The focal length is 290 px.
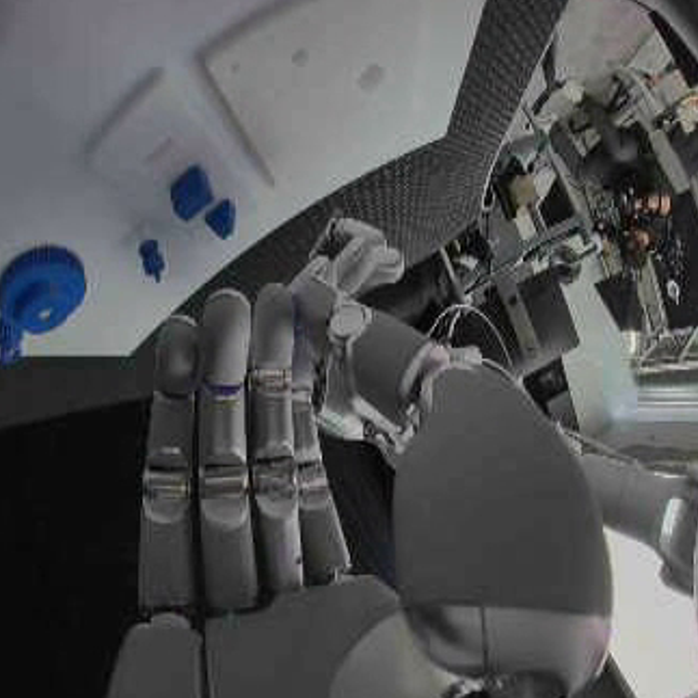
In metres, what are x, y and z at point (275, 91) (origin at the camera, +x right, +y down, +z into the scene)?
(-0.040, -0.115, 0.139)

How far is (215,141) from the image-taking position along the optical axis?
0.478 ft

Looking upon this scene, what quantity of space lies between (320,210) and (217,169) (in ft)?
0.43

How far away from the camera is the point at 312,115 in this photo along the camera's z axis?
0.553 ft

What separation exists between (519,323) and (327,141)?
1295mm

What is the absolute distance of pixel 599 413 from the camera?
2973 millimetres

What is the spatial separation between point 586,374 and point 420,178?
407.5 centimetres

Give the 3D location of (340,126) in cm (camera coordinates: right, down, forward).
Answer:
(-0.6, -12.7, 18.9)

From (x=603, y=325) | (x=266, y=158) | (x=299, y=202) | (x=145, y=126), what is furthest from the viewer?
(x=603, y=325)

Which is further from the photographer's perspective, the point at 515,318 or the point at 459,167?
the point at 515,318

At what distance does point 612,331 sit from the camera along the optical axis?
268.9cm

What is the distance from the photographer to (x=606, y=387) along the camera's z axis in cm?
284.6

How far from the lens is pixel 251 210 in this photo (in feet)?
0.73

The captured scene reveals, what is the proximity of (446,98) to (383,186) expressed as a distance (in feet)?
0.36

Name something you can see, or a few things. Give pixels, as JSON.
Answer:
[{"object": "blue gear", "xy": [39, 288]}]

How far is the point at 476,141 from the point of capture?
0.29m

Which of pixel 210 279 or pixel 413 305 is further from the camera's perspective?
pixel 413 305

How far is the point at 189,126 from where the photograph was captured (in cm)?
12.7
